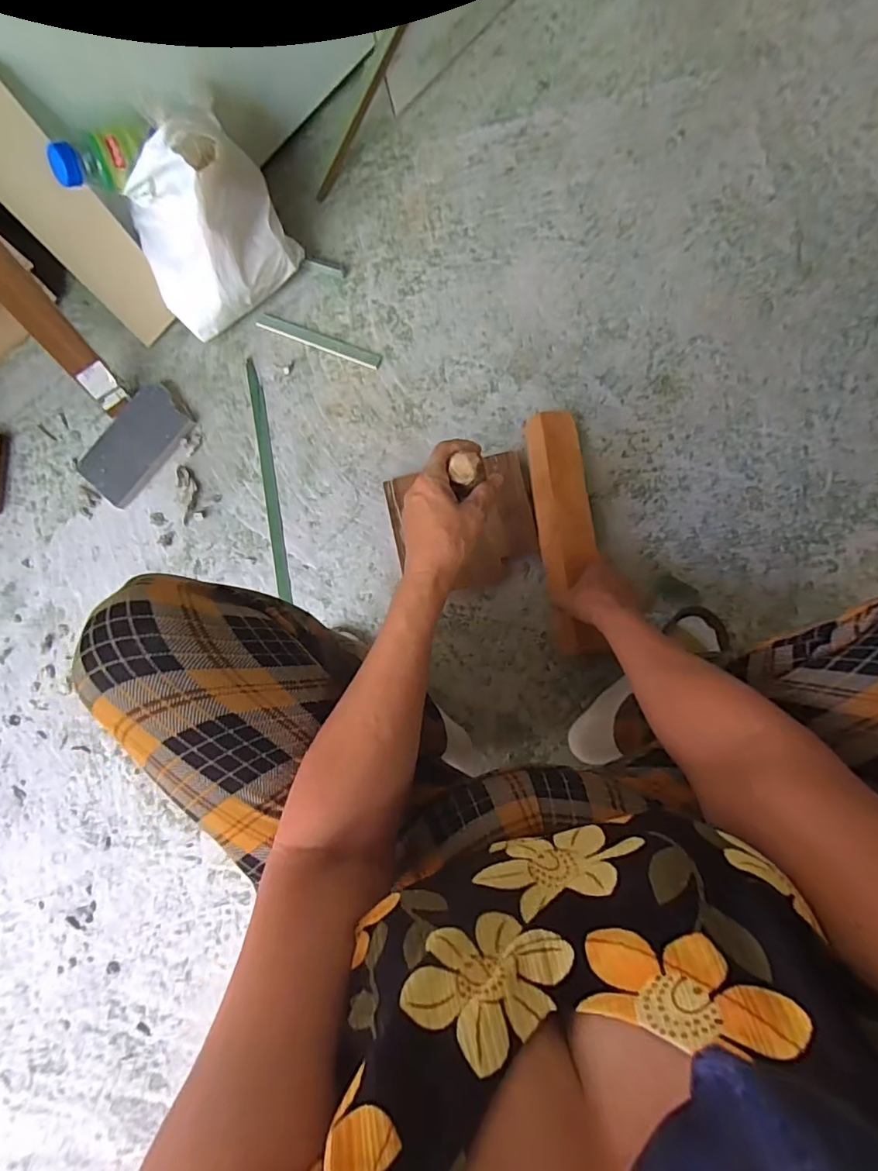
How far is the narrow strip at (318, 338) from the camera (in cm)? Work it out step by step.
Opposite edges: (256, 318), (381, 364)
Physical size ≈ 19.6 cm
Apparent size = √((381 − 256)² + (364 − 318)²) = 133 px
Focal length ≈ 530 px
Distance from the camera = focal length × physical size / apparent size = 530 × 19.6 / 133 = 78.1 cm
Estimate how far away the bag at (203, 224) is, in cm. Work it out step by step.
Opposite edges: (158, 111), (262, 303)
Physical size ≈ 29.2 cm
Apparent size = √((262 − 158)² + (303 − 111)²) = 218 px
Distance from the camera = focal length × physical size / apparent size = 530 × 29.2 / 218 = 71.0 cm
